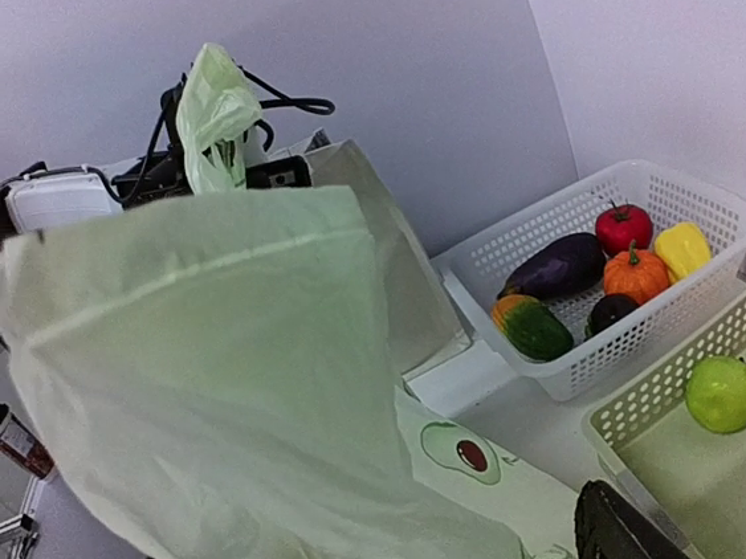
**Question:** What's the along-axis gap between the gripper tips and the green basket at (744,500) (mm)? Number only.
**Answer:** 116

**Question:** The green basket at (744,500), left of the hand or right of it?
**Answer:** right

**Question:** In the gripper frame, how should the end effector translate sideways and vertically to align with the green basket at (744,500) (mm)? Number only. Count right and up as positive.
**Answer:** [287, -208]

